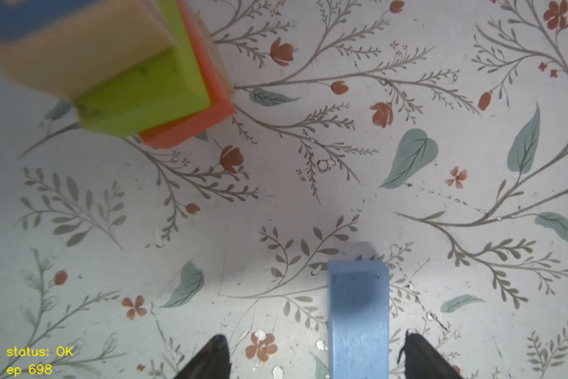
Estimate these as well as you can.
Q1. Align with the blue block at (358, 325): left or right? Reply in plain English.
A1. Hmm, right.

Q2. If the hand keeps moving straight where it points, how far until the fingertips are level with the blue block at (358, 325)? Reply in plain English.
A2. About 0.9 inches along the axis.

